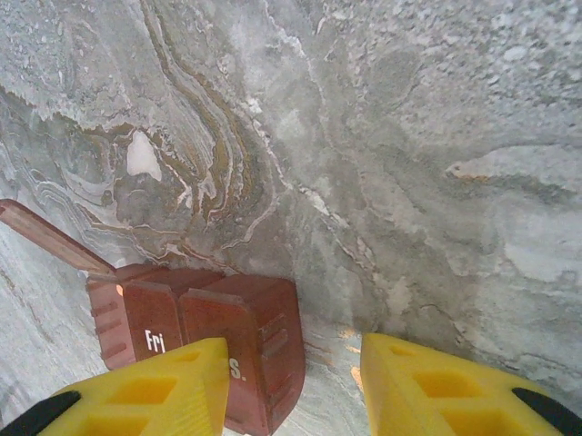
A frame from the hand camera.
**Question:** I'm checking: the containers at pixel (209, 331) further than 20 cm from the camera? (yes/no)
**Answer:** No

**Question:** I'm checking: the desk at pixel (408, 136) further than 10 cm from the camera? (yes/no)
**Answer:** No

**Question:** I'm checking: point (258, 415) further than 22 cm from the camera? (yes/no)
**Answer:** No

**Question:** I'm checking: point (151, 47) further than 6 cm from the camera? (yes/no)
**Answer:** Yes

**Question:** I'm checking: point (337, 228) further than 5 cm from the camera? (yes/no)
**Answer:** Yes

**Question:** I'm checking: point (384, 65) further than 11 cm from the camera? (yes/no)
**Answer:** No

